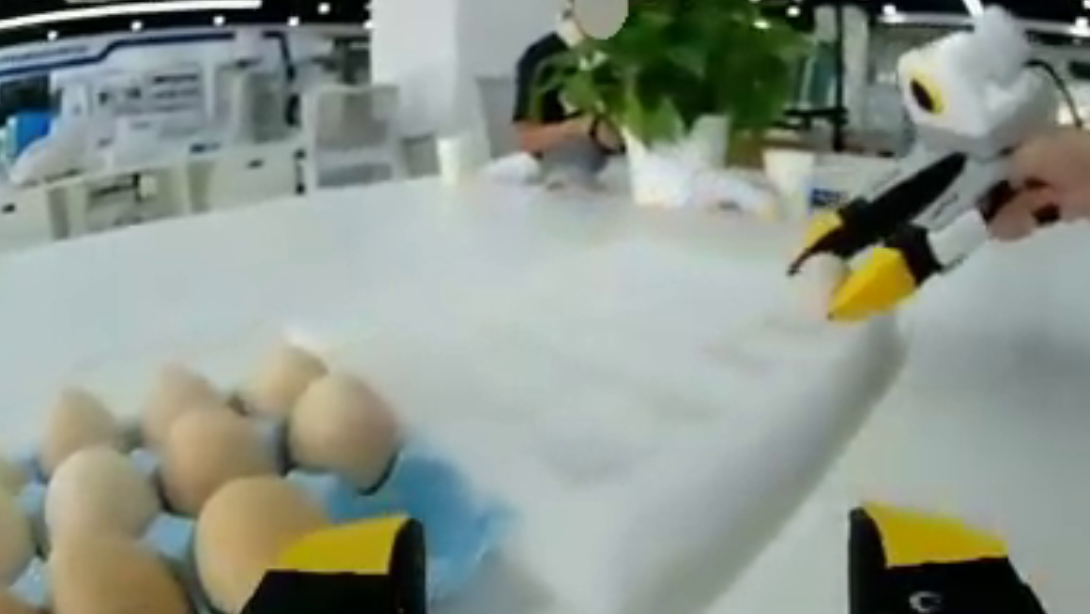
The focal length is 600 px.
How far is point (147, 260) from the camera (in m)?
0.534
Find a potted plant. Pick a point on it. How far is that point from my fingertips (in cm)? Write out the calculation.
Where the fingertips would meet: at (610, 469), depth ≈ 12.4 cm
Potted plant: at (694, 77), depth ≈ 71.7 cm
Forward = object depth - fingertip depth = 71.7 - 12.4 = 59.3 cm
Right of the fingertips ≈ 9.1 cm
Down from the fingertips ≈ -25.0 cm
Total distance = √(forward² + right² + down²) = √(59.3² + 9.1² + (-25.0)²) = 65.0 cm
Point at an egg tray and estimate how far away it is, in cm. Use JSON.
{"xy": [463, 519], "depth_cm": 16.1}
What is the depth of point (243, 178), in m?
2.272
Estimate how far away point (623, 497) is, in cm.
17.4
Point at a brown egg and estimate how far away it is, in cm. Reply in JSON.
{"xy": [249, 519], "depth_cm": 11.0}
